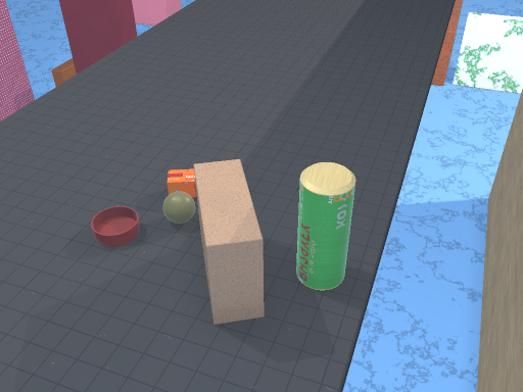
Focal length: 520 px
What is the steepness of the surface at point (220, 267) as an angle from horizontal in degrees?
90 degrees
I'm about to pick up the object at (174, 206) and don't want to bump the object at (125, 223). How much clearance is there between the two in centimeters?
3 cm
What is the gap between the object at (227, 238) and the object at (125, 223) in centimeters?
8 cm
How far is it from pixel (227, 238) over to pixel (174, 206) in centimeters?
18 cm
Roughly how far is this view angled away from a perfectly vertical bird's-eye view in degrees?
53 degrees
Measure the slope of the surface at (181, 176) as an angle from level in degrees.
1 degree
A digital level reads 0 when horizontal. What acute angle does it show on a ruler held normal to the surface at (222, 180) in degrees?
90 degrees
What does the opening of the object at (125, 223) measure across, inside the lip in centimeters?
5 cm
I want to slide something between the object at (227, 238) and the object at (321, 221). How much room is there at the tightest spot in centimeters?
5 cm
